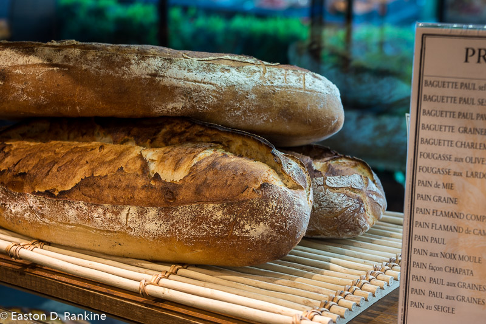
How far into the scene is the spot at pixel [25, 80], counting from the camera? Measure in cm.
82.6 cm
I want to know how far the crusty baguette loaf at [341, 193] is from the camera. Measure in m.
0.822 m
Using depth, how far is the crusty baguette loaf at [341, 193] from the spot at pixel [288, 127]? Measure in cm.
9.3 cm
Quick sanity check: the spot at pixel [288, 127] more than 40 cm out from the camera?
Yes
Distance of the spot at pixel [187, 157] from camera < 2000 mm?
Yes
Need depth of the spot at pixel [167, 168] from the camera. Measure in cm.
77.5 cm
